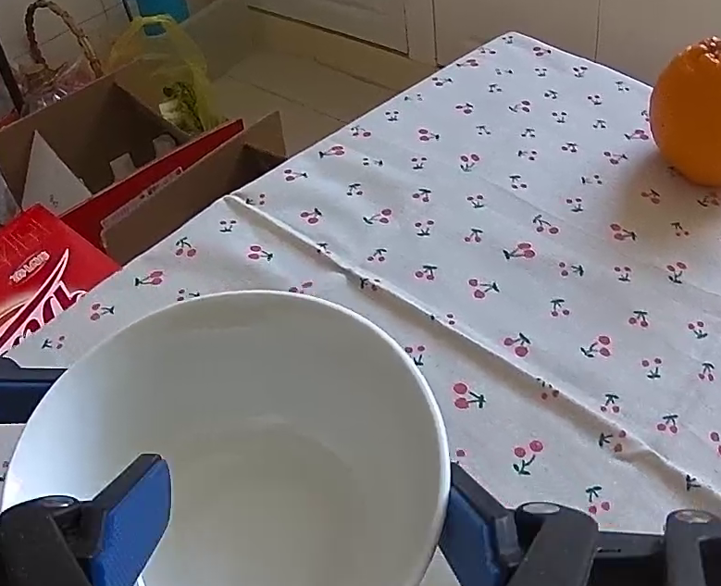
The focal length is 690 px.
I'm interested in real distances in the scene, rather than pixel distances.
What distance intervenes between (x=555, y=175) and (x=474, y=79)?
132mm

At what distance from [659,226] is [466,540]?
336 mm

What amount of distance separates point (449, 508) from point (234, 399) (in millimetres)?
67

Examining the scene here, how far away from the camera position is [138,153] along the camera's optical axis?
1156 mm

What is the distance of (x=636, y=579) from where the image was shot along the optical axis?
8.6 cm

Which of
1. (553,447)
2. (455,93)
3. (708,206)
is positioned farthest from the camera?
(455,93)

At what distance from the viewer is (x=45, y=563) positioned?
73 mm

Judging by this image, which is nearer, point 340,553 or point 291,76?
point 340,553

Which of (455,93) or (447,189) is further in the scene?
(455,93)

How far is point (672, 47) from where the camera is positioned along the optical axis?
3.349 ft

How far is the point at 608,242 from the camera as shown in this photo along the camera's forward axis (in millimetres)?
390

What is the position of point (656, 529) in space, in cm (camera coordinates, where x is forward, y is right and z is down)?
(26.7, 13.0, 10.0)

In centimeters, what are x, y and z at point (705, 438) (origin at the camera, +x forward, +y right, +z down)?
(29.5, 16.6, 6.7)

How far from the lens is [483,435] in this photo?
309mm

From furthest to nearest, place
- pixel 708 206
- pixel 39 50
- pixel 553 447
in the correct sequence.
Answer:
pixel 39 50 > pixel 708 206 > pixel 553 447

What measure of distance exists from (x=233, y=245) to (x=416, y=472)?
0.291m

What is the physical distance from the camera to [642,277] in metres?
0.368

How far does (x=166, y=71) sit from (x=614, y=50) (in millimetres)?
867

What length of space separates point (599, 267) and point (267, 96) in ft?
4.596

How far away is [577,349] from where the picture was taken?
338 mm

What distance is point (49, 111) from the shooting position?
1.014 meters

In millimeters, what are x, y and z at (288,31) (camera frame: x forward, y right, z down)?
(1721, -181, -688)

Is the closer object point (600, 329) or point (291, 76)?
point (600, 329)
